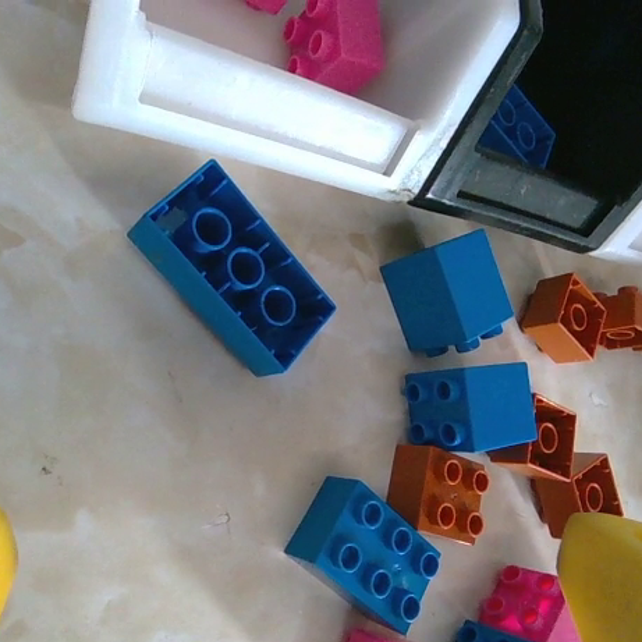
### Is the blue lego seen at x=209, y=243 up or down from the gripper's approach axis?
up

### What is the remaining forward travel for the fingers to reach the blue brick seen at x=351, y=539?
6.5 centimeters

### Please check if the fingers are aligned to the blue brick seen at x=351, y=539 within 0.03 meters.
no

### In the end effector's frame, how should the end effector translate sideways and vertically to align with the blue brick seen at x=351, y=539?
2.2 centimeters to the right, then 6.8 centimeters down

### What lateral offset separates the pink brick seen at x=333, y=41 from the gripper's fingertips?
1.6 centimeters to the right

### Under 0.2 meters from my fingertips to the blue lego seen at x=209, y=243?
yes

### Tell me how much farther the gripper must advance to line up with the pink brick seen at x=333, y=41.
15.2 centimeters

